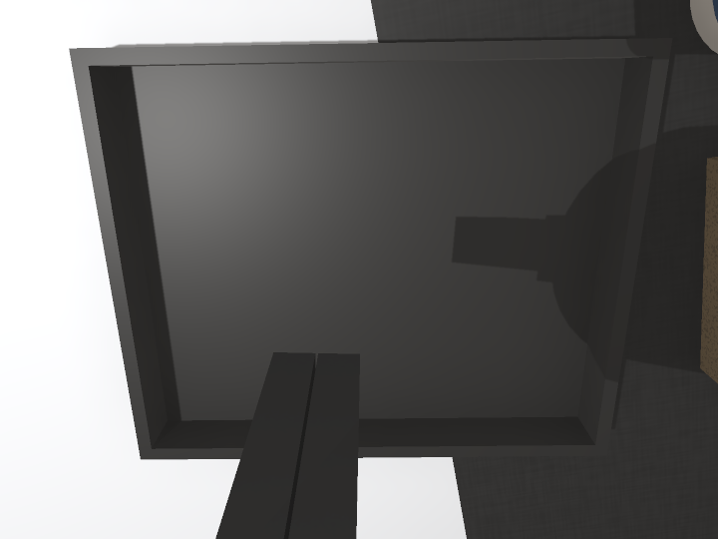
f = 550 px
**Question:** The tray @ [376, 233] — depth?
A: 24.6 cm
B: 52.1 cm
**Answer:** A: 24.6 cm

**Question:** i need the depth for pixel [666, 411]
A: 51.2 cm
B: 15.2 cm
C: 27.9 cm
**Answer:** C: 27.9 cm

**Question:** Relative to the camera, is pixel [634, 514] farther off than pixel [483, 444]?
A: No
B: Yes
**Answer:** B: Yes

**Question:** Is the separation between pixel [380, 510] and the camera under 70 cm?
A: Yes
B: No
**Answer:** A: Yes

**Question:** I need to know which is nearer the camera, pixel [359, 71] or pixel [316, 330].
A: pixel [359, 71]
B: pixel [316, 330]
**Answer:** A: pixel [359, 71]

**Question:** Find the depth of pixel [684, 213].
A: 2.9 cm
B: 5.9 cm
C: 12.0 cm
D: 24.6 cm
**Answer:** D: 24.6 cm

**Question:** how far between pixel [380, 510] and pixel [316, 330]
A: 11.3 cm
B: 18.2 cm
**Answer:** A: 11.3 cm

